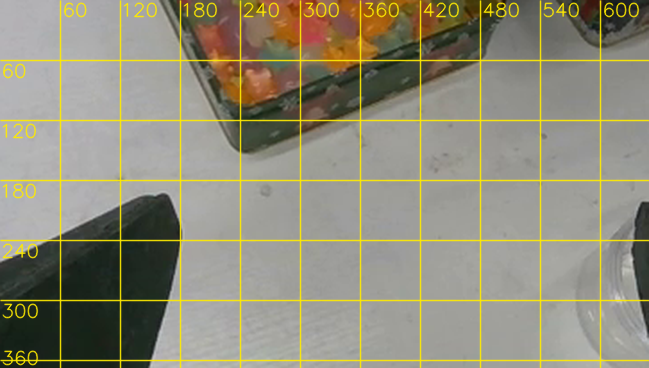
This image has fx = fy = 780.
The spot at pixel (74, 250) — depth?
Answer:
4.6 inches.
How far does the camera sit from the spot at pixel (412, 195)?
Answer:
17.1 inches.
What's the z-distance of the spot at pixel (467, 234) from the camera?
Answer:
16.8 inches.
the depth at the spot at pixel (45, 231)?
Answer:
16.4 inches.
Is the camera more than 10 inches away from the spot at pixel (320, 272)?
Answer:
Yes.
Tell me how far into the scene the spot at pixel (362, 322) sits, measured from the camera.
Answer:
16.0 inches.
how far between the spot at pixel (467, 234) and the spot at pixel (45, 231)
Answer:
8.7 inches.
